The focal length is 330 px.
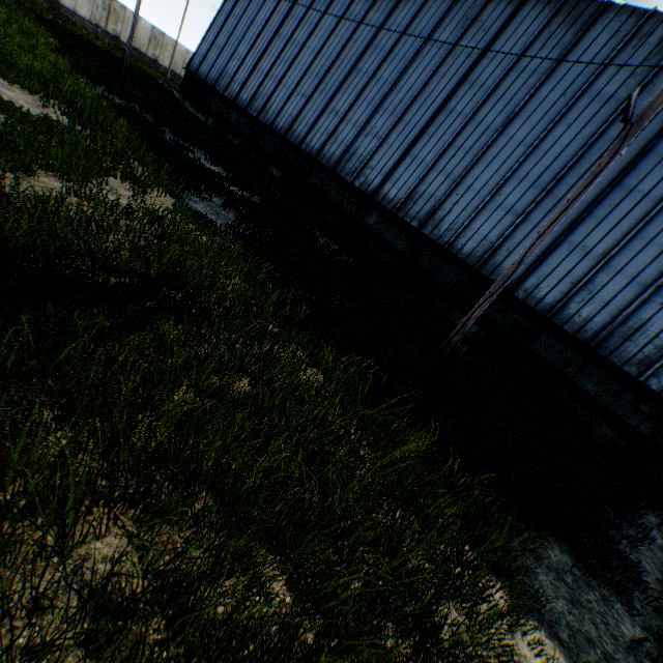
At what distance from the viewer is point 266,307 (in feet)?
19.1

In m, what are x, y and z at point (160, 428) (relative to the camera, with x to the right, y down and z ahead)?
(-1.48, 0.83, 2.86)

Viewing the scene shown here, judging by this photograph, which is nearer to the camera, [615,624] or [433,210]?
[615,624]

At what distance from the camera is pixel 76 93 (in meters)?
10.3

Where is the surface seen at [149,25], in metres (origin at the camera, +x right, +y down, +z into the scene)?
(-18.54, -31.22, 33.81)

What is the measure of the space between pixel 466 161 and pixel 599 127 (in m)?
4.13

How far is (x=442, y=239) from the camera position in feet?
42.8

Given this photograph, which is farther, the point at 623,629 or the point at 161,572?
the point at 623,629

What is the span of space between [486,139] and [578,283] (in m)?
6.56

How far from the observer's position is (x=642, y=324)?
9.75m

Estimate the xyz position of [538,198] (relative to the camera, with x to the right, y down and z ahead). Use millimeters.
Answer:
(7174, -4621, 11508)

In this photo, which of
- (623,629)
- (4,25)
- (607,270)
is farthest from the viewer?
(4,25)

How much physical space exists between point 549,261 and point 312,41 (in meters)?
17.5

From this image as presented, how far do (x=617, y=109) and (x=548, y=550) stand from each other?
13515 mm

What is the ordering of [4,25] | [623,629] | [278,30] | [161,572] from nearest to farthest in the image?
[161,572], [623,629], [4,25], [278,30]

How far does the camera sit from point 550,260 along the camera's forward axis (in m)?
11.1

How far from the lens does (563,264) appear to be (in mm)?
10953

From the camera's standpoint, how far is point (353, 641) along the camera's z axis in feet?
7.11

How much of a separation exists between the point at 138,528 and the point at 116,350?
1755mm

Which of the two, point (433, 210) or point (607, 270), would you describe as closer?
point (607, 270)

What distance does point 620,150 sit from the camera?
6.03 metres

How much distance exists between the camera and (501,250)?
39.1 feet

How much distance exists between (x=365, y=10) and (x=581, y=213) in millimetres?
15194
